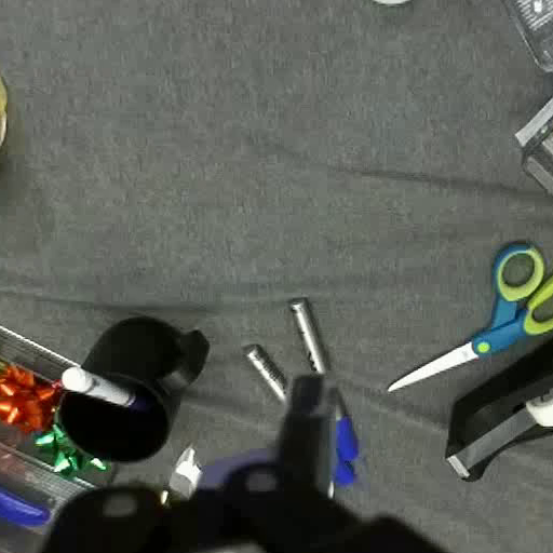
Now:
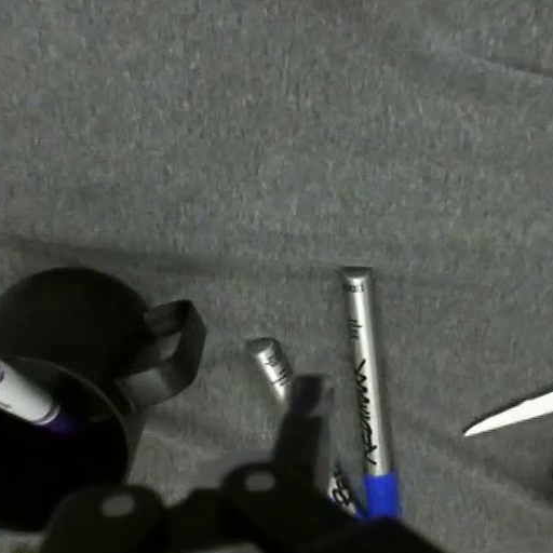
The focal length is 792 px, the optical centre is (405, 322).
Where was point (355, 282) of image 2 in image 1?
[296, 307]
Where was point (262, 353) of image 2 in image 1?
[251, 353]
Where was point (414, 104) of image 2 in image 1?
[311, 202]
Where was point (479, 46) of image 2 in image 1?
[342, 165]
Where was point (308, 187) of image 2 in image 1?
[260, 256]
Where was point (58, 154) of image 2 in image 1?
[120, 256]
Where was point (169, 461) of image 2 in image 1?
[211, 422]
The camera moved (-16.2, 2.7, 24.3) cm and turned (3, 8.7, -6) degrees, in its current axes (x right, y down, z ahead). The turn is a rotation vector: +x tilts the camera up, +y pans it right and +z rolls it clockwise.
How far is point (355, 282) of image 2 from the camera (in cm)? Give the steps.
Match in image 1: (296, 307)
Lens distortion: small
With the camera's turn undone = (296, 307) rotated by (-3, -8.7, 6) degrees = (170, 331)
Parallax in x = 170 - 355 = -185 px
Pixels from centre = 170 - 405 = -235 px
Depth = (focal length * move right - pixels from centre * move ahead) / parallax = (792 * (-16.2) - (-235) * 24.3) / (-185) = (-12830.4 - (-5710.5)) / (-185) = -7119.9 / (-185) = 38.5 cm
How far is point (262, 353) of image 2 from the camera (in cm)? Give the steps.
Match in image 1: (251, 353)
Lens distortion: small
With the camera's turn undone = (251, 353) rotated by (-3, -8.7, 6) degrees = (116, 373)
Parallax in x = 116 - 262 = -146 px
Pixels from centre = 116 - 405 = -289 px
Depth = (focal length * move right - pixels from centre * move ahead) / parallax = (792 * (-16.2) - (-289) * 24.3) / (-146) = (-12830.4 - (-7022.7)) / (-146) = -5807.7 / (-146) = 39.8 cm
